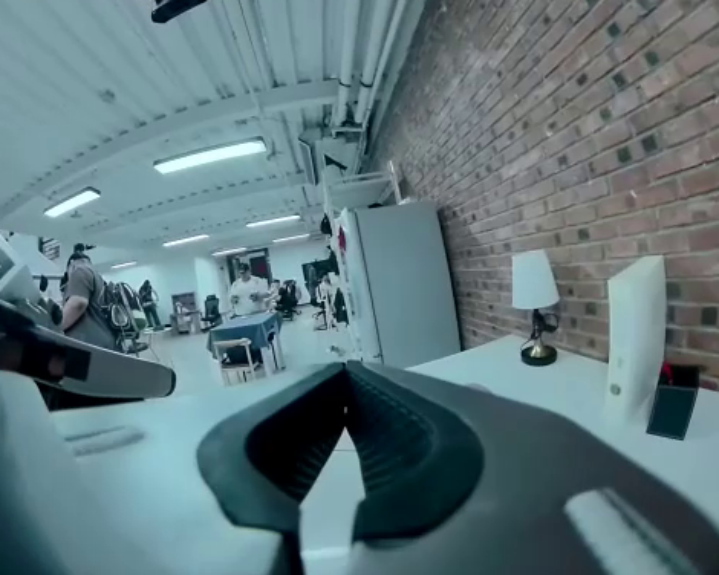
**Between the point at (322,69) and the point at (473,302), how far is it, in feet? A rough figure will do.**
7

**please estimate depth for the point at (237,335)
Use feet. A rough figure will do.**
7

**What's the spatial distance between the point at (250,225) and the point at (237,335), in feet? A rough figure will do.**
7

